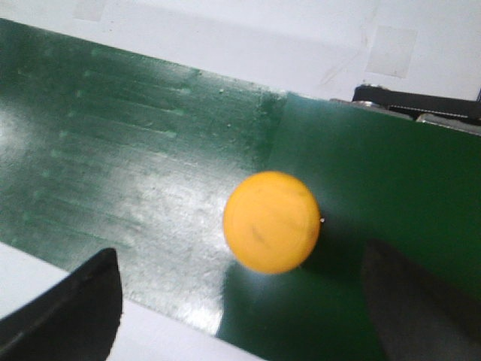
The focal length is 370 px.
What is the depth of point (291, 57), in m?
0.31
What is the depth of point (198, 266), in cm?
21.8
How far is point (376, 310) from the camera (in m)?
0.11
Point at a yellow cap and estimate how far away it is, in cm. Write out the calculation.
Pixel: (271, 222)
Edge pixels: (255, 271), (287, 175)
Apparent size = sqrt((287 - 255)**2 + (271 - 175)**2) = 101 px
Real size ~ 4.2 cm
Distance = focal length * real size / apparent size = 370 * 4.2 / 101 = 15.4 cm
